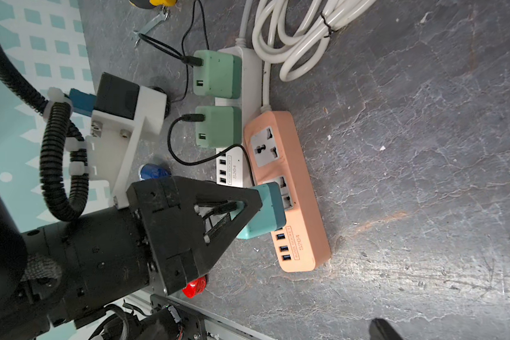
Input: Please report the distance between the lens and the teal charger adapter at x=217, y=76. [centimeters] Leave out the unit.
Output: 28.0
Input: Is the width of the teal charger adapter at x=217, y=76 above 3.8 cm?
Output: yep
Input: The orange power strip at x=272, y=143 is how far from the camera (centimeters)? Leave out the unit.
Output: 29.1
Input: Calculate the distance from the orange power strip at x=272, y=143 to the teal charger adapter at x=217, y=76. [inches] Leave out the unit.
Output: 3.3
